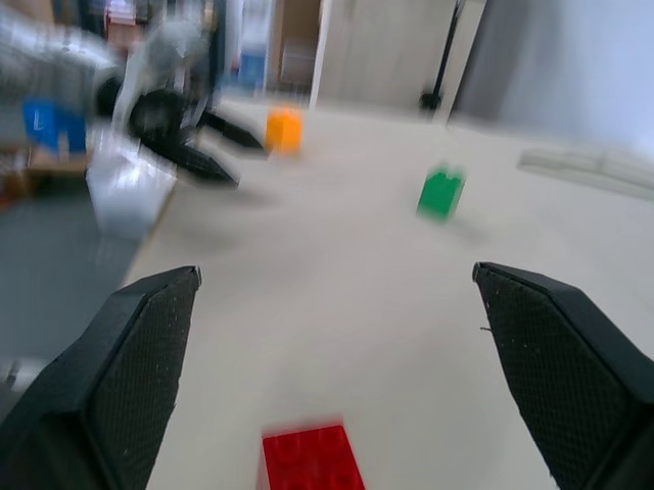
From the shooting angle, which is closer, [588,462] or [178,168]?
[588,462]

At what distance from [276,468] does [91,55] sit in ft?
1.242

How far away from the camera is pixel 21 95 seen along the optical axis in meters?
0.365

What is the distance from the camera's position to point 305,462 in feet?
0.460

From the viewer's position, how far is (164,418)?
0.078m

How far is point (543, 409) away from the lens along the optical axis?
74 mm

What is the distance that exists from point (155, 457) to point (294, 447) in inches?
3.23

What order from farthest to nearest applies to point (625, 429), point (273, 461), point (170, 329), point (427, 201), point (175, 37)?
point (427, 201), point (175, 37), point (273, 461), point (170, 329), point (625, 429)

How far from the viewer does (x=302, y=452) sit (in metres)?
0.144

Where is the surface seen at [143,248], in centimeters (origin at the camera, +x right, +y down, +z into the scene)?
(-13.9, 0.4, 31.4)

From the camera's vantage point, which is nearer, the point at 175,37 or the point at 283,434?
the point at 283,434

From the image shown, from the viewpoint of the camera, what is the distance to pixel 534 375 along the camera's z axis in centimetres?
7.7

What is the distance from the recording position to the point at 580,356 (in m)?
0.065

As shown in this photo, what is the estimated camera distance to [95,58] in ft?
1.164

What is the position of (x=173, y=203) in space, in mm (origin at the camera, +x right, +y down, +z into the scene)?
(-141, -38, 382)

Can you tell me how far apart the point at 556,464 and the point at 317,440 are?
3.74 inches

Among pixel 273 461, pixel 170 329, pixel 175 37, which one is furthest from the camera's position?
pixel 175 37

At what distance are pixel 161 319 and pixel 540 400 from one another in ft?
0.244

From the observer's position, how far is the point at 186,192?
404mm

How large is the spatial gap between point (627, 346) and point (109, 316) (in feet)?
0.283

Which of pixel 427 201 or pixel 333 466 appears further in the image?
pixel 427 201

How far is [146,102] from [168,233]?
107 millimetres

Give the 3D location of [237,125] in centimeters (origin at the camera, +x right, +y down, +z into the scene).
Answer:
(-8.5, -12.0, 40.8)
